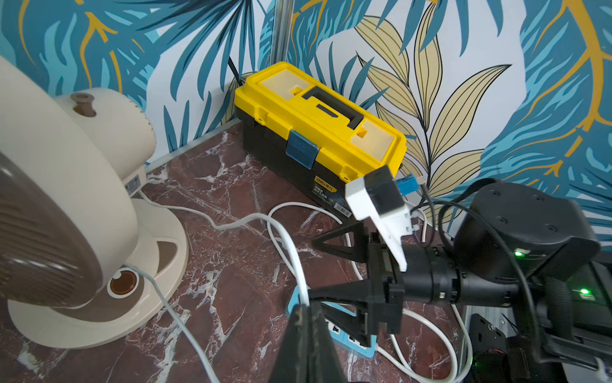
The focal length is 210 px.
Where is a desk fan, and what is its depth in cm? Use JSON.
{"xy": [77, 142], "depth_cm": 14.6}
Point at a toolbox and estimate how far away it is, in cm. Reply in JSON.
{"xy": [317, 138], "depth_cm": 40.1}
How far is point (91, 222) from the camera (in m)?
0.15
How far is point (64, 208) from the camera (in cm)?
13.4
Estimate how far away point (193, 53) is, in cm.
44.2
